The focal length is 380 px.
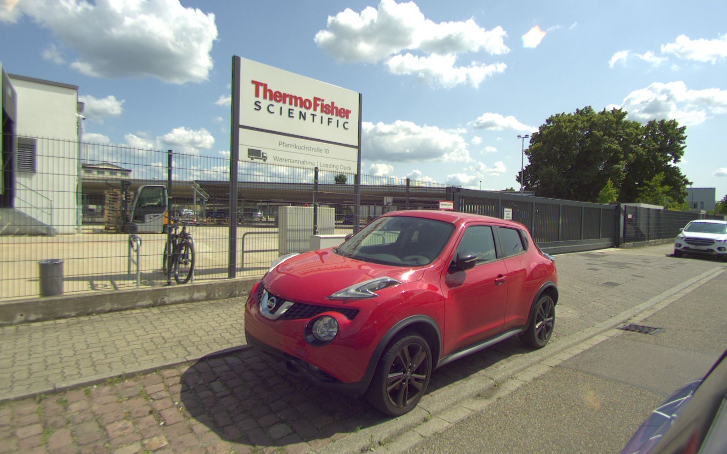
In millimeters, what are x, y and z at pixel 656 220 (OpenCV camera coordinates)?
(17296, -374, 22944)

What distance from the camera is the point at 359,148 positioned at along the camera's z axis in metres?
9.30

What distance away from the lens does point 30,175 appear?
13732mm

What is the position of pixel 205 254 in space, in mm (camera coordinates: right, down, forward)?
(-4166, 707, 10020)

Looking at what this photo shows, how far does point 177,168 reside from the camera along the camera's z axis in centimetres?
543

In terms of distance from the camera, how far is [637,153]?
42631 millimetres

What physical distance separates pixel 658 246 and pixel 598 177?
73.7ft

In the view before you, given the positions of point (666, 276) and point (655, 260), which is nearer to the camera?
point (666, 276)

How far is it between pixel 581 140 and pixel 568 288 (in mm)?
40298

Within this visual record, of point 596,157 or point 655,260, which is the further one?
point 596,157

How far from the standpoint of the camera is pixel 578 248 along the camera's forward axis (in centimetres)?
1721

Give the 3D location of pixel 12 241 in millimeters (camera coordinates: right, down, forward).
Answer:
(-9942, 395, 10675)

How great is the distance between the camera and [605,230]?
18.6m

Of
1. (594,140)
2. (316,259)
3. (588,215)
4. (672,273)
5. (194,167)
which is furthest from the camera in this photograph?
(594,140)

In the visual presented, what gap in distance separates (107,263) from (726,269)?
1822 centimetres

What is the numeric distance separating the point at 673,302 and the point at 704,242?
11818mm

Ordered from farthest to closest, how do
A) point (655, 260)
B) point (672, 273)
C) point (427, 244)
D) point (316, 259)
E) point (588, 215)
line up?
point (588, 215) → point (655, 260) → point (672, 273) → point (427, 244) → point (316, 259)

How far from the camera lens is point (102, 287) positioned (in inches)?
238

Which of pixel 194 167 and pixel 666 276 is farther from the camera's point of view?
pixel 666 276

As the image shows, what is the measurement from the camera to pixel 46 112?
45.7 ft

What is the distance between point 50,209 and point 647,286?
1901cm

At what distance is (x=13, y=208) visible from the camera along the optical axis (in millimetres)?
13450

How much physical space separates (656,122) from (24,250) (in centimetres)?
5132
